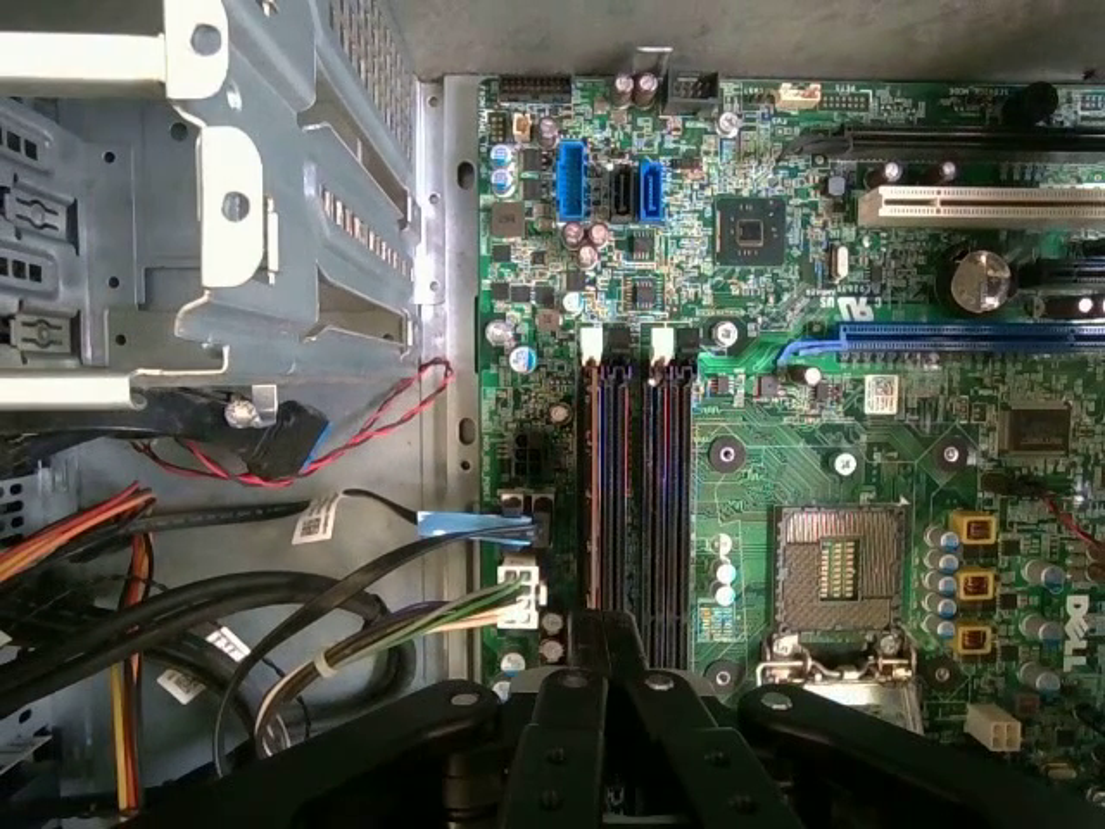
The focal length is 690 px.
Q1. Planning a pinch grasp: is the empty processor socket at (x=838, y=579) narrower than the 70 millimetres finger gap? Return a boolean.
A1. true

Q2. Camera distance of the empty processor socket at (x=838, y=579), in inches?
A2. 8.9 inches

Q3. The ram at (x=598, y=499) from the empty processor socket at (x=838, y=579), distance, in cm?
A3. 8.7 centimetres

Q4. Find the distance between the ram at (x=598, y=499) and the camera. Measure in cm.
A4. 21.2 centimetres

